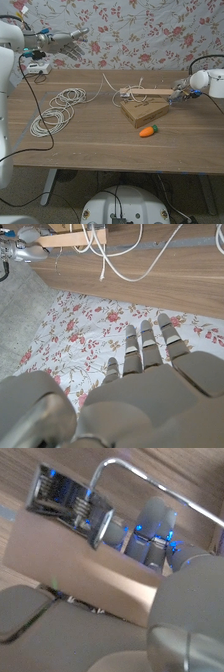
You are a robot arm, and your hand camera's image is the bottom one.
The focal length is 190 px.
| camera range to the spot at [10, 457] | 18.2 cm. |
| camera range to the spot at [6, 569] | 33.4 cm. |
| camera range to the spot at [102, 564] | 9.3 cm. |
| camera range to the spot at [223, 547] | 13.1 cm. |
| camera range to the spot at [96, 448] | 15.6 cm. |
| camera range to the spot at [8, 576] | 34.9 cm. |
